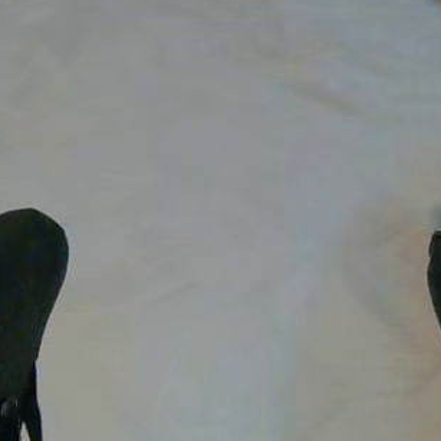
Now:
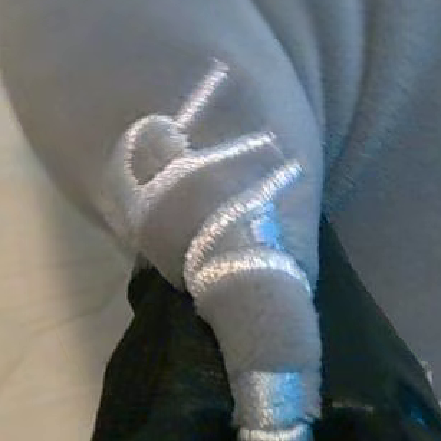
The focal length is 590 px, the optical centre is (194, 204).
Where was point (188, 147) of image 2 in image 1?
out of view
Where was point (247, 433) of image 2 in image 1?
out of view
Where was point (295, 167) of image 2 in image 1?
out of view
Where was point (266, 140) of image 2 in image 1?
out of view
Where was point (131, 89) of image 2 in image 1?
out of view
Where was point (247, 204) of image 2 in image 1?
out of view
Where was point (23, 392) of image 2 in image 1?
[359, 433]
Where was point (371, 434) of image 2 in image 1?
on the gripper
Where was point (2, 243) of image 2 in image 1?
[334, 297]
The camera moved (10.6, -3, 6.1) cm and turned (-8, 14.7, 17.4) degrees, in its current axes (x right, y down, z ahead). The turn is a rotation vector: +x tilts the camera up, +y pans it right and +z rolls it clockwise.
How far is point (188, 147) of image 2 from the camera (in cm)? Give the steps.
In image 1: out of view, so can't triangulate
Depth: about 7.2 cm
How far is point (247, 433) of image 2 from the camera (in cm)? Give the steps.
In image 1: out of view, so can't triangulate
Depth: about 5.8 cm
